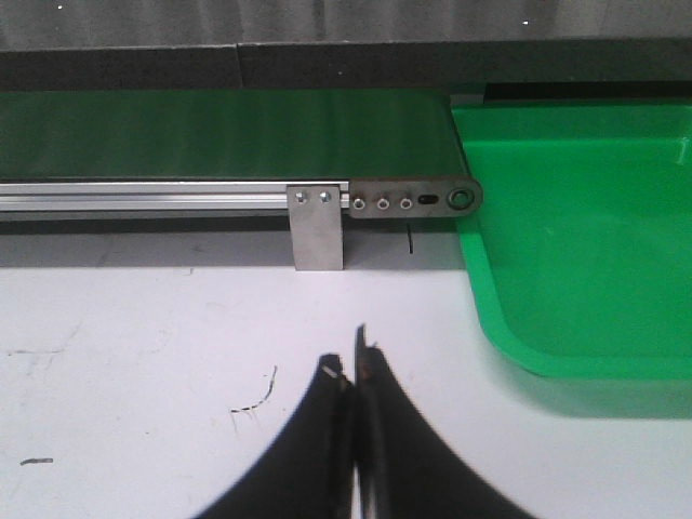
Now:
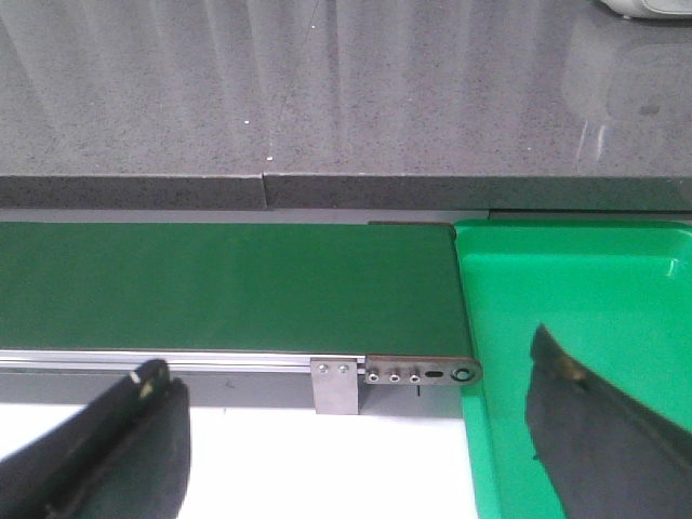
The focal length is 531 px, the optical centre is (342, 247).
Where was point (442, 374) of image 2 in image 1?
[437, 200]
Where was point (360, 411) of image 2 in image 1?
[345, 265]
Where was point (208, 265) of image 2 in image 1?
[174, 119]
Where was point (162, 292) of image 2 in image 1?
[121, 138]
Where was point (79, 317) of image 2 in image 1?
[24, 157]
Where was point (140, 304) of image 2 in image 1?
[94, 147]
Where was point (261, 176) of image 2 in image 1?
[235, 46]
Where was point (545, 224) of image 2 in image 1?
[545, 103]
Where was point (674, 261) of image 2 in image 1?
[685, 142]
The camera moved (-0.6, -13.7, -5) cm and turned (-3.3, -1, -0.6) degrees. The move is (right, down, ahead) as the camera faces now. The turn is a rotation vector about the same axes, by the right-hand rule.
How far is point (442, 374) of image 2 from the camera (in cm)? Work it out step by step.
In image 1: (437, 200)
Lens distortion: small
Without the rotation = (437, 200) rotated by (3.3, 1, 0.6) degrees = (448, 170)
Shift in y = 170 - 374 = -204 px
Pixels from centre = 170 - 247 = -77 px
Depth = (focal length · move down - pixels from centre · move ahead) / shift = (531 · (-13.7) - (-77) · (-5)) / (-204) = (-7274.7 - 385) / (-204) = -7659.7 / (-204) = 37.5 cm
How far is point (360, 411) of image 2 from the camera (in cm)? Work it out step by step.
In image 1: (345, 265)
Lens distortion: small
Without the rotation = (345, 265) rotated by (3.3, 1, 0.6) degrees = (354, 234)
Shift in y = 234 - 411 = -177 px
Pixels from centre = 234 - 247 = -13 px
Depth = (focal length · move down - pixels from centre · move ahead) / shift = (531 · (-13.7) - (-13) · (-5)) / (-177) = (-7274.7 - 65) / (-177) = -7339.7 / (-177) = 41.5 cm
